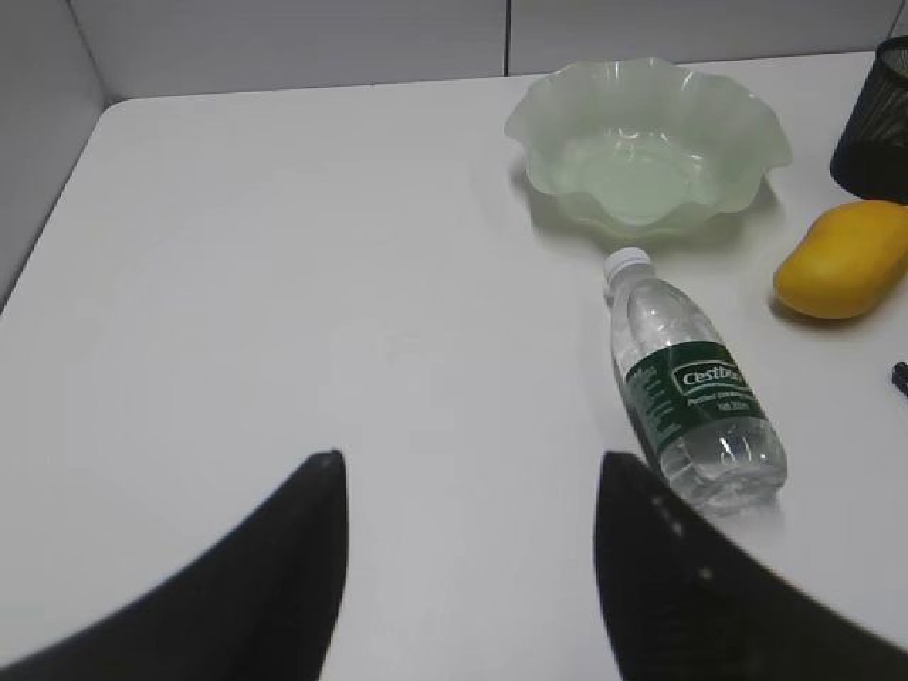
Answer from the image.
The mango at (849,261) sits 40.7 centimeters from the gripper's fingertips.
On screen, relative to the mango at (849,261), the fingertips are lower.
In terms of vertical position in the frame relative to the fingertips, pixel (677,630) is further down.
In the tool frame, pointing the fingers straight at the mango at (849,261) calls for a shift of 24.2 centimeters right and 5.4 centimeters down.
